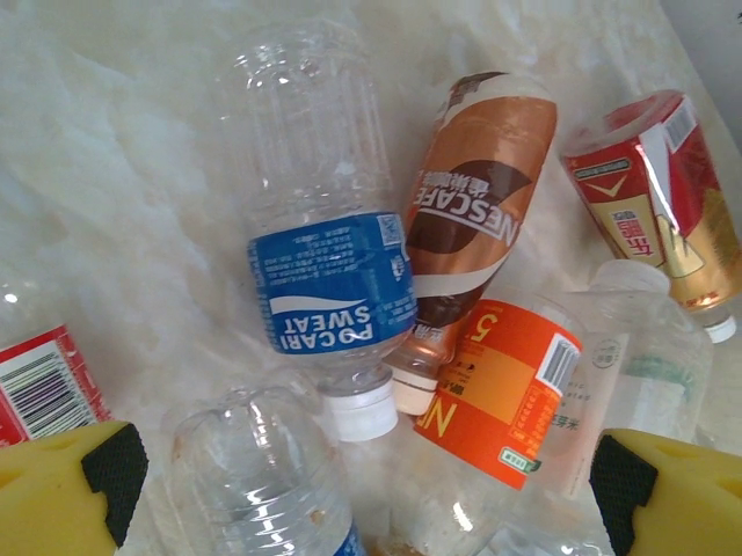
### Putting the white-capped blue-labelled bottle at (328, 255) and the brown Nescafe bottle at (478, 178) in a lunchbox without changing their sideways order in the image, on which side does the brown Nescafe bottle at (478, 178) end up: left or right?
Right.

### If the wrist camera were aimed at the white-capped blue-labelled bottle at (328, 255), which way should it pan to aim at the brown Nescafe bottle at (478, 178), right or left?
Right.

